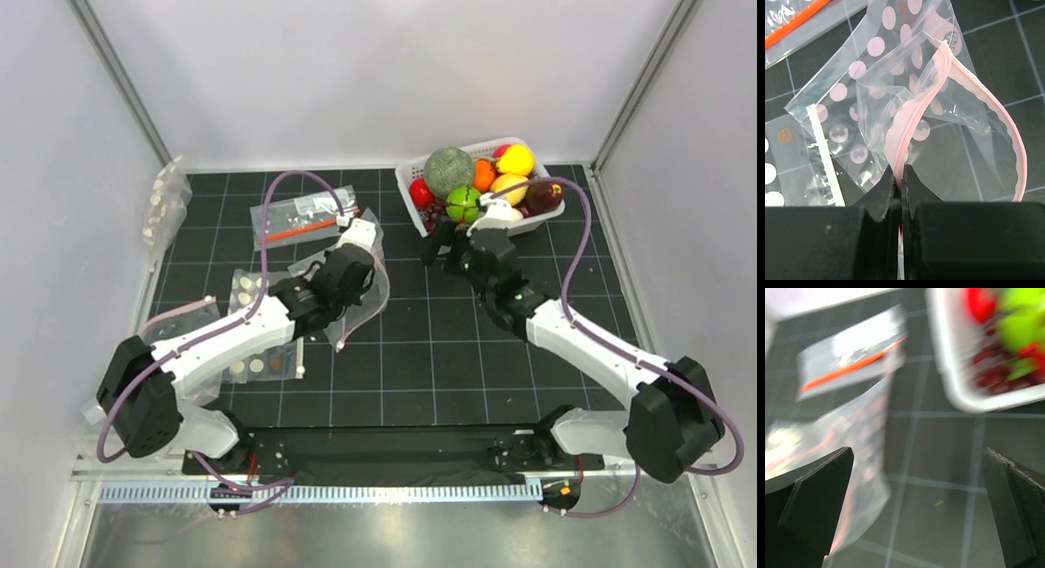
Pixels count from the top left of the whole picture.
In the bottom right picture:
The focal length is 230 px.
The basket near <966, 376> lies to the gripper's right.
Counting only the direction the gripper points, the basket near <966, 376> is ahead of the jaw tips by 13.8 centimetres.
